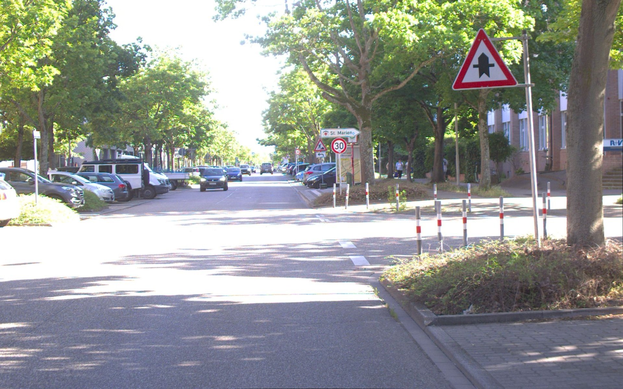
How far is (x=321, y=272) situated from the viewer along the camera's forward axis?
16342mm

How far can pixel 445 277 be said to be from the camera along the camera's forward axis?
11896 millimetres

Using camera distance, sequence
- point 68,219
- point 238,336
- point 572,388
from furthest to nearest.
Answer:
point 68,219, point 238,336, point 572,388

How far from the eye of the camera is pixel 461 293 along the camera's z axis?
11113 millimetres

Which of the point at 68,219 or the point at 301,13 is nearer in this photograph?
the point at 68,219

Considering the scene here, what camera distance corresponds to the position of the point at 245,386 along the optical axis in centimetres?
795

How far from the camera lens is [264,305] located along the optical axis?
12.4m

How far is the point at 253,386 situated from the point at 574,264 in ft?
15.6

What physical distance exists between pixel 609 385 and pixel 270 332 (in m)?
3.67

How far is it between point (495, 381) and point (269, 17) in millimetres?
37998

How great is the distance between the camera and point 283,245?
20.8 meters

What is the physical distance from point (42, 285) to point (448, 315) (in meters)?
6.33

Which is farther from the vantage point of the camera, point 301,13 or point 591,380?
point 301,13

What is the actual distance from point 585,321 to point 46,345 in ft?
16.2

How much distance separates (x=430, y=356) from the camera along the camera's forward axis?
30.1 feet

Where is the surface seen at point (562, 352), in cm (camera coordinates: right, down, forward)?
(201, 128, 884)

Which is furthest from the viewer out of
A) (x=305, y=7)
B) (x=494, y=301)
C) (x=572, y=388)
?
(x=305, y=7)

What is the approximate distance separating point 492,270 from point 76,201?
25088 mm

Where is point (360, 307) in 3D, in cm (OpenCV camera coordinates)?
(56, 127, 1212)

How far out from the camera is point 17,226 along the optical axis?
29889 mm

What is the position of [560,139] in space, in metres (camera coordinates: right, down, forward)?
(14.60, -2.95, 64.64)

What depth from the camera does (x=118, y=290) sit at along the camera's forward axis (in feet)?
45.9
